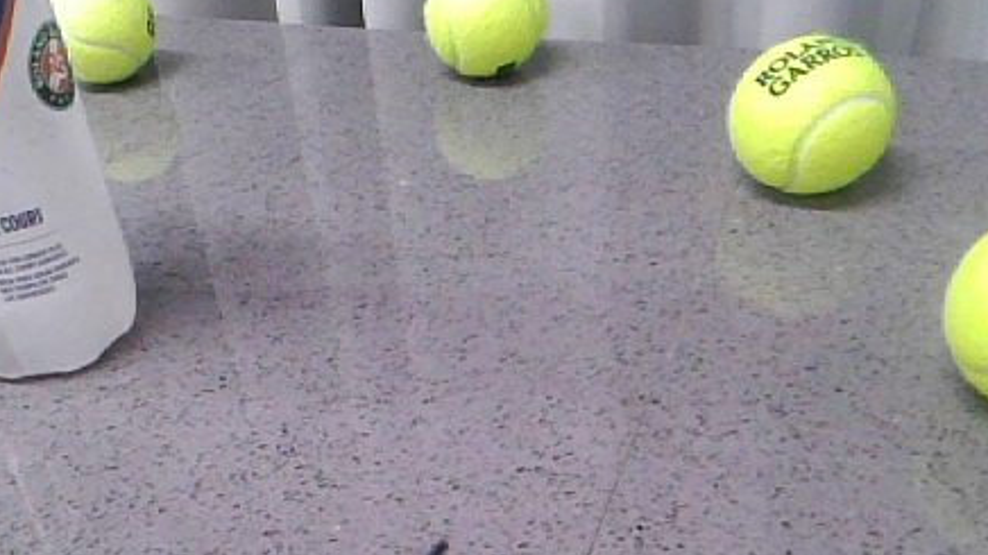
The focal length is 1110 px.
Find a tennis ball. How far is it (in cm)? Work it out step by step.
Pixel: (812, 107)
Opposite edges: (756, 59), (866, 169)
Size in the image = sqrt((866 - 756)^2 + (169 - 59)^2) = 156 px
Physical size ≈ 6.4 cm
Distance = focal length * physical size / size in the image = 1110 * 6.4 / 156 = 45.5 cm
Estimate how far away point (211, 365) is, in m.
0.416
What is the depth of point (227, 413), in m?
0.391
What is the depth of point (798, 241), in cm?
44.5
